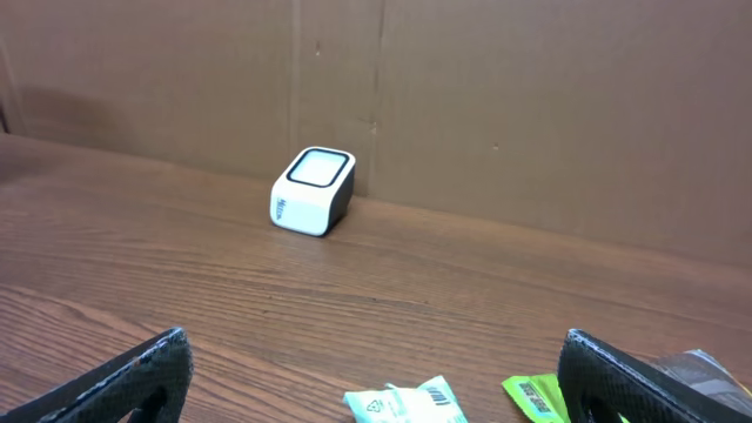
In the picture from the camera on the wrist, what's the up/down difference between the green packet and the gripper's direction line? -> Down: 188 mm.
How big is the sideways gap from the hand to the green packet, and which way? -> Right: 129 mm.
How far is the green packet in front of your fingers, counting only the direction they point? -> Approximately 145 mm.
